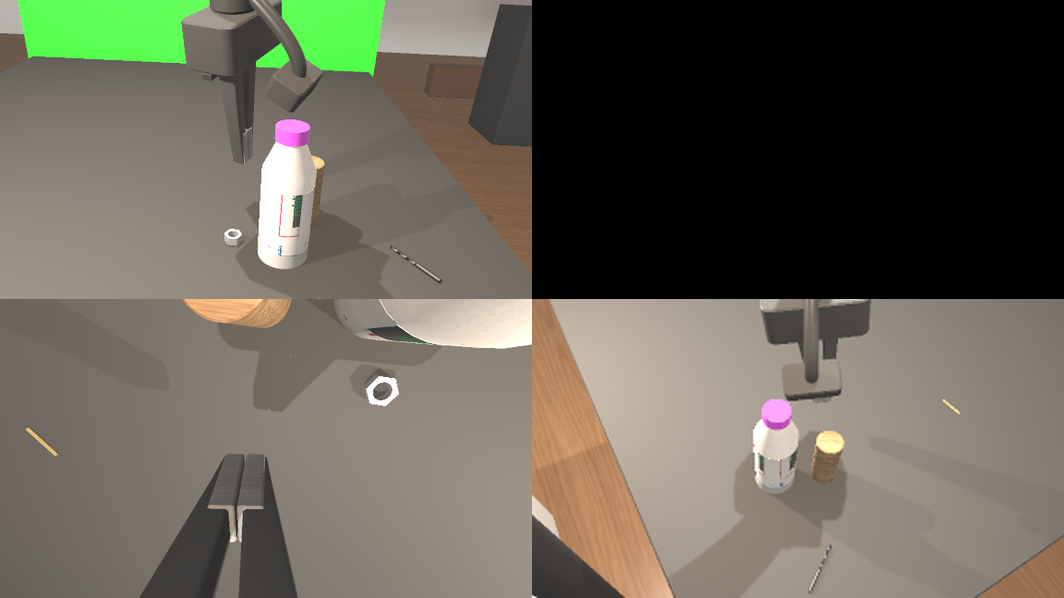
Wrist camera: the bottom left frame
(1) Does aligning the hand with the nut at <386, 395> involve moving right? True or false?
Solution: true
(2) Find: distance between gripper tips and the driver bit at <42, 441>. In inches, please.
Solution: 8.2 inches
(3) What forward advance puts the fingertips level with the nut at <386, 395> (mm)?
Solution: 40 millimeters
